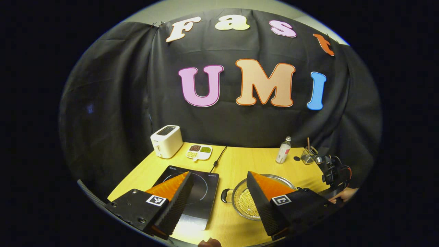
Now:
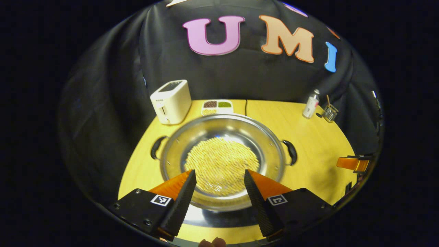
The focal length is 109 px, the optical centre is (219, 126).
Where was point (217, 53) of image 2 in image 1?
[203, 105]
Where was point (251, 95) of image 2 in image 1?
[232, 142]
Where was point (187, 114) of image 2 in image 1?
[176, 153]
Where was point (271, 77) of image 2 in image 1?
[248, 126]
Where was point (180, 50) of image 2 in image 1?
[177, 97]
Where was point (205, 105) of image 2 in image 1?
[190, 148]
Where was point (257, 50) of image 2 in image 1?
[234, 102]
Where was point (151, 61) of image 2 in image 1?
[156, 104]
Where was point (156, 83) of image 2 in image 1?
[158, 123]
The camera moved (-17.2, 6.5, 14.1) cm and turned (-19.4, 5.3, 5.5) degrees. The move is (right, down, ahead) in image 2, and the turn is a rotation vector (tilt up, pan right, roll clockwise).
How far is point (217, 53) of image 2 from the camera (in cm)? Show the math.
In image 1: (203, 105)
Lens distortion: too large to triangulate
Depth ≈ 42.5 cm
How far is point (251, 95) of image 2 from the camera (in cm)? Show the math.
In image 1: (232, 142)
Lens distortion: too large to triangulate
Depth ≈ 58.2 cm
